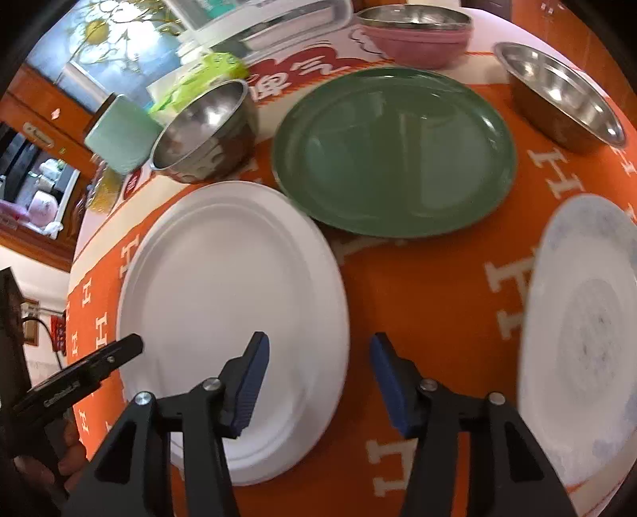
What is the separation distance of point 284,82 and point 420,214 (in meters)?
0.246

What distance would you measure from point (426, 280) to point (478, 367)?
58 millimetres

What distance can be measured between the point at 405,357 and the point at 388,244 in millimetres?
65

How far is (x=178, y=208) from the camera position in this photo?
0.185 metres

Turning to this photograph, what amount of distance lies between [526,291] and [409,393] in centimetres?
9.9

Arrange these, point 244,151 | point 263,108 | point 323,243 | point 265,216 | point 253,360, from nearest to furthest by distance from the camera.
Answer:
point 253,360 < point 323,243 < point 265,216 < point 244,151 < point 263,108

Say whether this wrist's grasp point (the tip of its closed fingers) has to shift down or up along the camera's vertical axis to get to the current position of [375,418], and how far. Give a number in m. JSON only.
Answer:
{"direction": "down", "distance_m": 0.043}

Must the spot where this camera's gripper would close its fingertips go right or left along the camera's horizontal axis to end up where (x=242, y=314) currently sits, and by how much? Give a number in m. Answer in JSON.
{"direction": "left", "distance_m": 0.052}

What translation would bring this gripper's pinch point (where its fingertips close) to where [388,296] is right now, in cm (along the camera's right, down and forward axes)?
(3.7, -2.4, 0.1)

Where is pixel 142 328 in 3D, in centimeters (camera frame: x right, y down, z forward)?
(-16.7, 5.2, 18.1)

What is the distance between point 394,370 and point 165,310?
18.6 centimetres

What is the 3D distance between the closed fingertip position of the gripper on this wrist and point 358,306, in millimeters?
28

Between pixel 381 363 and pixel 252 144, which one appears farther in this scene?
pixel 252 144

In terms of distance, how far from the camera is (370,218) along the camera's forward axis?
0.136m

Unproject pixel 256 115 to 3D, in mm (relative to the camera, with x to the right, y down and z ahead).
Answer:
(-53, -135, 171)

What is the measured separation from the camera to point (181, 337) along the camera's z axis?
0.165 metres

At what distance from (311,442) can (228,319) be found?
0.311ft

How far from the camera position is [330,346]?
11.8 centimetres

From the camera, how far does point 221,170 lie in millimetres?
179

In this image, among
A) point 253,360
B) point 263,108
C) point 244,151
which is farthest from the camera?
point 263,108

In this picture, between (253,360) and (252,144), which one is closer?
(253,360)

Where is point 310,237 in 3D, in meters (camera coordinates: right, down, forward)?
(-0.005, -0.020, 0.135)

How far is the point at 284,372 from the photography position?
0.436ft

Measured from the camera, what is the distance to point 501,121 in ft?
0.367

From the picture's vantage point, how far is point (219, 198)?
0.170 meters

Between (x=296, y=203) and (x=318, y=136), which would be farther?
(x=318, y=136)

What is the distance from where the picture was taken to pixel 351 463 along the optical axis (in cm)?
10.9
